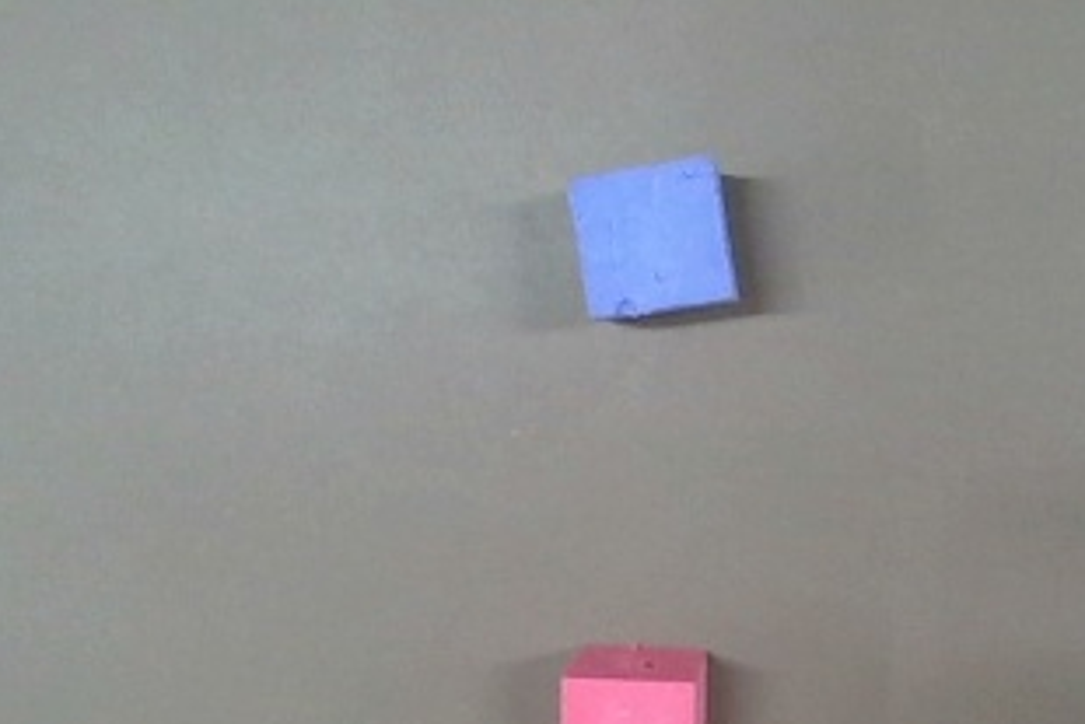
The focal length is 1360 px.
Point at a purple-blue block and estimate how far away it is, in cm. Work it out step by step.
Location: (649, 222)
Opposite edges: (581, 250), (727, 228)
Apparent size = sqrt((727 - 581)**2 + (250 - 228)**2) = 148 px
True size ~ 6.1 cm
Distance from the camera = focal length * true size / apparent size = 1360 * 6.1 / 148 = 56.1 cm
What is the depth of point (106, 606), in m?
0.67
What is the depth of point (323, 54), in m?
0.61
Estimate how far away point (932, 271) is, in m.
0.61
